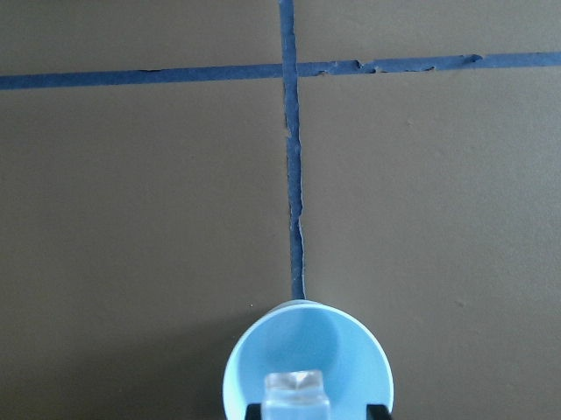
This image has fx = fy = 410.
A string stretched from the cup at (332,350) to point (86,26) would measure 27.5 centimeters.
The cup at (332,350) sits 25.2 centimeters from the camera.
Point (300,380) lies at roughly 17.4 centimeters from the camera.
